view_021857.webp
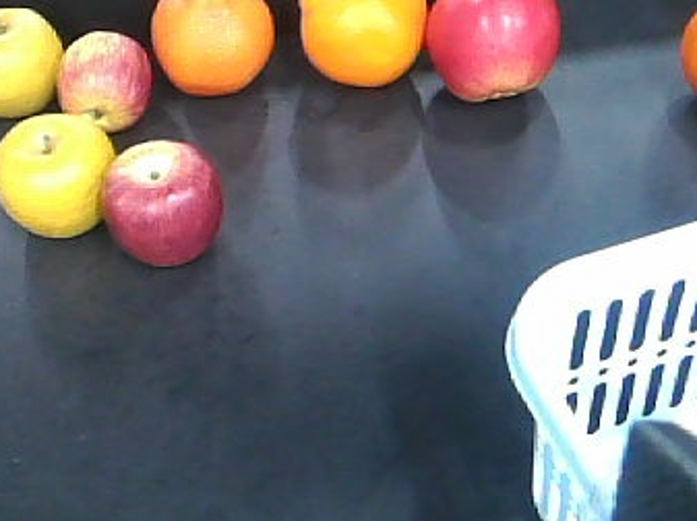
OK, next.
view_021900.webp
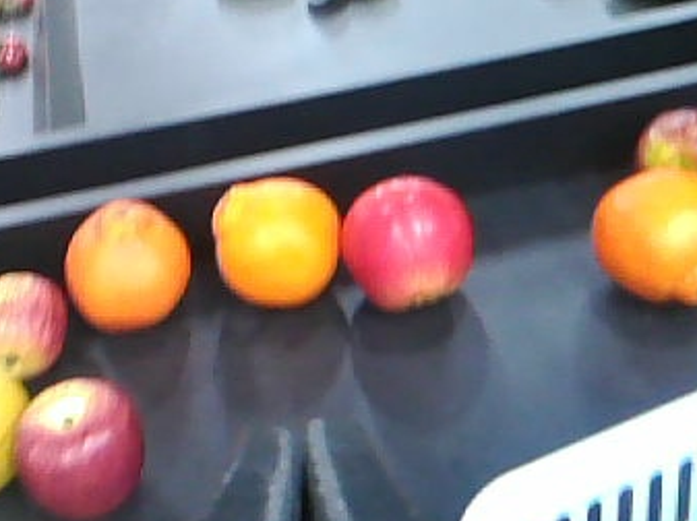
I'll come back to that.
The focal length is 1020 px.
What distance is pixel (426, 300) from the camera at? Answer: Approximately 72.7 centimeters.
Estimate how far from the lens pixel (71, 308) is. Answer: Approximately 78.3 centimeters.
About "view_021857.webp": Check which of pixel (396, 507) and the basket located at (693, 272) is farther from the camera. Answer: Pixel (396, 507).
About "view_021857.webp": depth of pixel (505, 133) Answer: Approximately 73.9 centimeters.
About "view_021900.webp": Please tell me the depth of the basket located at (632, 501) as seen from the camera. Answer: Approximately 48.6 centimeters.
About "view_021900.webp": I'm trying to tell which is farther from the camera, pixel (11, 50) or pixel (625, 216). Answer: Pixel (11, 50).
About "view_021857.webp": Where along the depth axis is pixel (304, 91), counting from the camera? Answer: Approximately 77.6 centimeters.
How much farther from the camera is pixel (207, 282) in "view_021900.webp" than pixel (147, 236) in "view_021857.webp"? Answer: 17.5 centimeters.
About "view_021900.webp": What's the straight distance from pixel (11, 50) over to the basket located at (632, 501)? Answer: Approximately 87.5 centimeters.
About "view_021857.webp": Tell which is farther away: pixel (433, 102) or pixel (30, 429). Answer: Pixel (433, 102).
